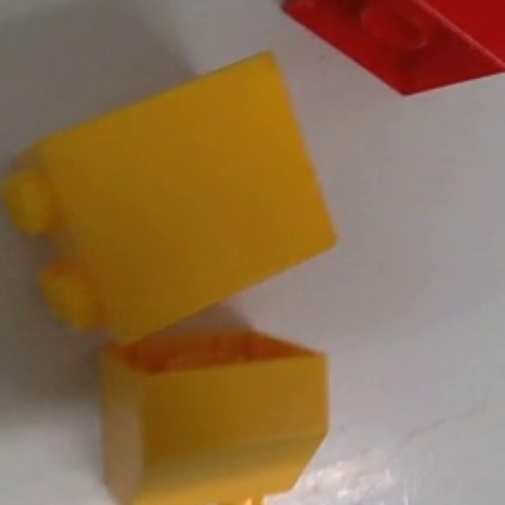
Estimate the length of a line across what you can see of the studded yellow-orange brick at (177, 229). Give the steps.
Real span ≈ 3.1 cm
Endpoints: (130, 106), (207, 304)
Span in pixels = √((207 − 130)² + (304 − 106)²) = 212 px
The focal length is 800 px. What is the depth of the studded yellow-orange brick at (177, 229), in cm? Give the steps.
Depth = focal length × real span ÷ span in pixels = 800 × 3.1 ÷ 212 = 11.7 cm
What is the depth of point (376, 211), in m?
0.162
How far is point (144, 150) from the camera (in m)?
0.113
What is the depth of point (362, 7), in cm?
14.2
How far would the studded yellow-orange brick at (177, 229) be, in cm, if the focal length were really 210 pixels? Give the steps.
Depth = focal length × real span ÷ span in pixels = 210 × 3.1 ÷ 212 = 3.1 cm
